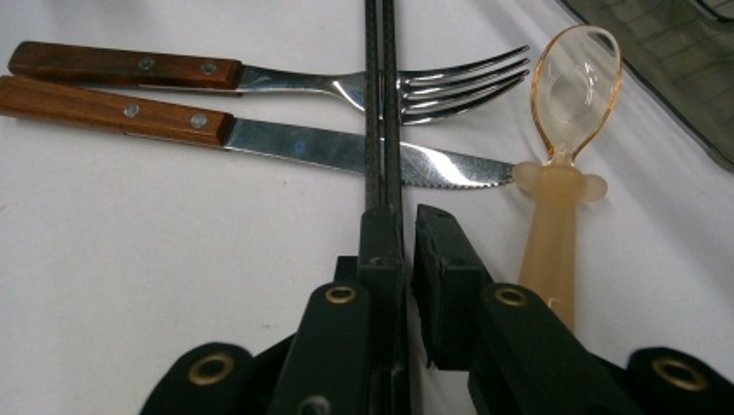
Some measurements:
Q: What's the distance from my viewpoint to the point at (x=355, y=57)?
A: About 15.1 cm.
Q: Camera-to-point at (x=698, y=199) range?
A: About 11.8 cm.
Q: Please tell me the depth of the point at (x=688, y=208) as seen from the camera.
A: About 11.7 cm.
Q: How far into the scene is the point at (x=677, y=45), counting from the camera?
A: About 11.6 cm.
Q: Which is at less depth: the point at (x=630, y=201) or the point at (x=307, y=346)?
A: The point at (x=307, y=346).
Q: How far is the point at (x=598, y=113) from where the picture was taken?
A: About 12.6 cm.
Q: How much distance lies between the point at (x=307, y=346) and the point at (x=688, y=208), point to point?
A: About 12.8 cm.
